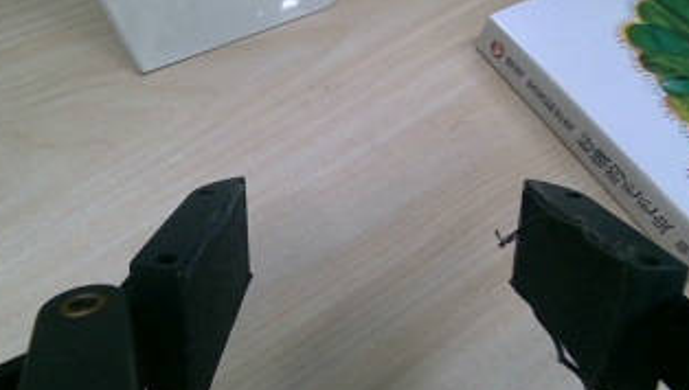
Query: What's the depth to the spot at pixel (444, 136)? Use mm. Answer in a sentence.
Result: From the lens, the spot at pixel (444, 136) is about 164 mm away.
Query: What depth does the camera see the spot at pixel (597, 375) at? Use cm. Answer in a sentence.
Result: Seen from the camera, the spot at pixel (597, 375) lies at a depth of 7.4 cm.
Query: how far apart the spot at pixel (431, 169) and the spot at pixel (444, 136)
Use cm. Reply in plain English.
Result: Straight-line distance, the spot at pixel (431, 169) to the spot at pixel (444, 136): 1.5 cm.
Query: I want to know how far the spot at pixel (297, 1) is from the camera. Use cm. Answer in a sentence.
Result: Relative to the camera, the spot at pixel (297, 1) sits at a depth of 18.9 cm.
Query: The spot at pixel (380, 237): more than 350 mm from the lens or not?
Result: no
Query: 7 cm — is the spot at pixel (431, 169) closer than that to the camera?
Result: no
